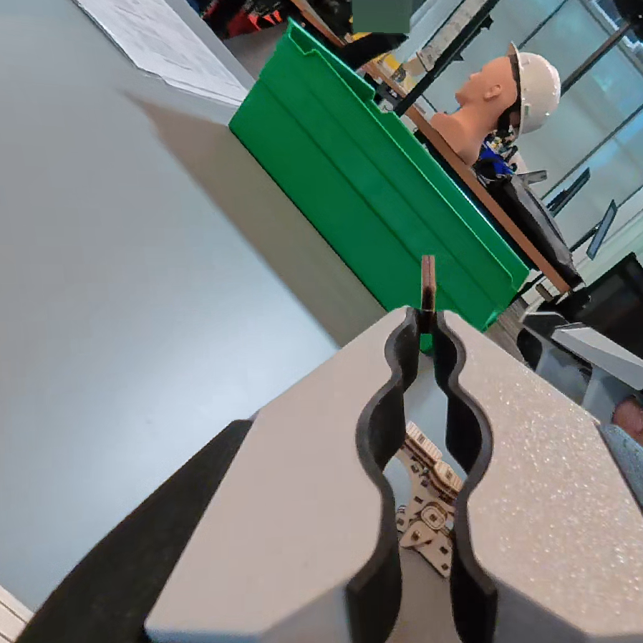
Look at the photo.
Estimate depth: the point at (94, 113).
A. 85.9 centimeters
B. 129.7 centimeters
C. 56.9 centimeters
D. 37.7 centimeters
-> D. 37.7 centimeters
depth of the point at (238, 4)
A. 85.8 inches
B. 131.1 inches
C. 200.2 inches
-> B. 131.1 inches
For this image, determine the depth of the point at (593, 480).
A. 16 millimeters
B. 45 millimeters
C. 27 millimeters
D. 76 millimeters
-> D. 76 millimeters
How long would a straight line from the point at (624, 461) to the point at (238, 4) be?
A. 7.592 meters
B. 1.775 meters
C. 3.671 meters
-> C. 3.671 meters
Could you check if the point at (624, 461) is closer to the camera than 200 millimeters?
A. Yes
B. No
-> A. Yes
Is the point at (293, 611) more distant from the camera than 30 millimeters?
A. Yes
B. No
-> A. Yes
